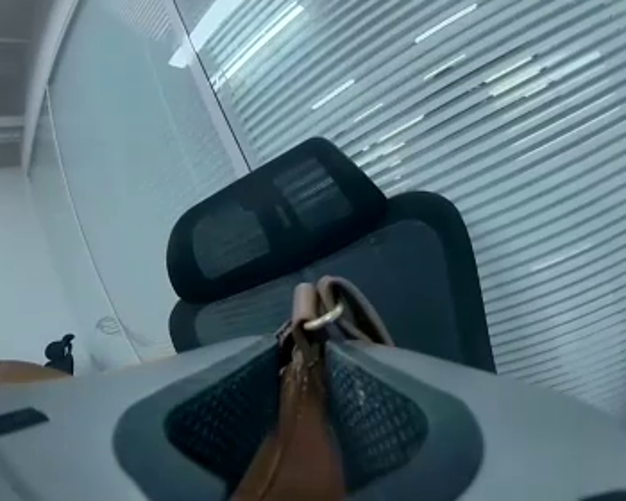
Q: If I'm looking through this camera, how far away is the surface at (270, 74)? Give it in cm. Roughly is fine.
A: The depth is 44 centimeters.
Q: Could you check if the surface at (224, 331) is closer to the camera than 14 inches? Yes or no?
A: no
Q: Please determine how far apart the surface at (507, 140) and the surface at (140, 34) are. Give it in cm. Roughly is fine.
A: Somewhere around 96 centimeters.
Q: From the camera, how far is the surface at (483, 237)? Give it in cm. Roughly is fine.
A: About 38 centimeters from the camera.
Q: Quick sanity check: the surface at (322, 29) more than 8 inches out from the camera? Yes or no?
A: yes
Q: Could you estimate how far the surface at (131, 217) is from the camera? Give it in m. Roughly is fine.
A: Around 0.81 meters.
